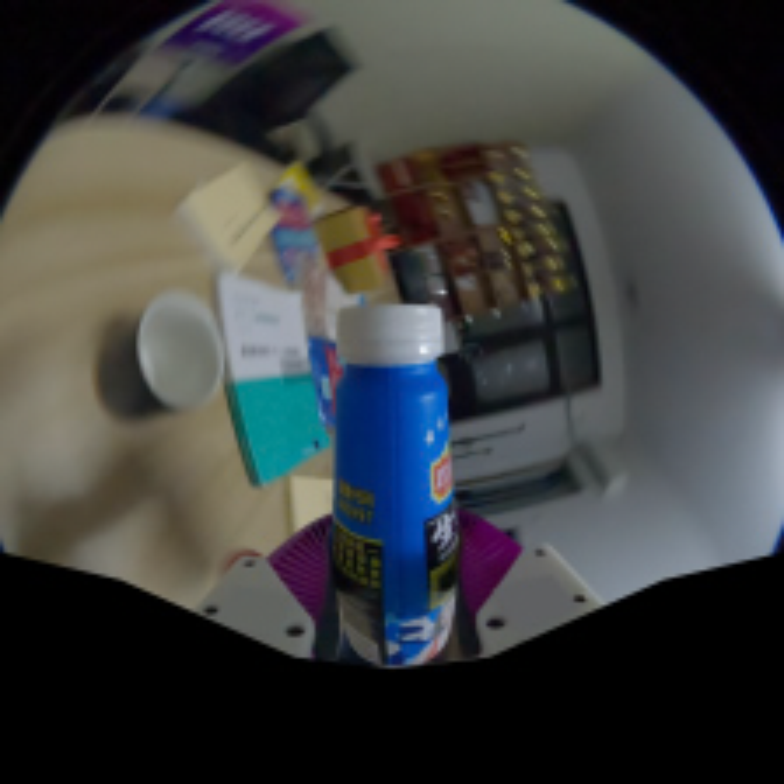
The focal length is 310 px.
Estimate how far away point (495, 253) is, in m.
2.825
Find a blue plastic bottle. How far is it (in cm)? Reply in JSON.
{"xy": [397, 537], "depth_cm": 9.0}
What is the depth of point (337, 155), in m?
2.109
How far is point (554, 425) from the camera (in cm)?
341.6
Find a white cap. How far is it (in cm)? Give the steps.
Position in the image: (376, 337)
Edge pixels: (390, 306), (390, 362)
Size in pixels = 362 - 306 = 56 px
Actual size ≈ 1.7 cm
Depth = focal length × actual size / size in pixels = 310 × 1.7 / 56 = 9.4 cm
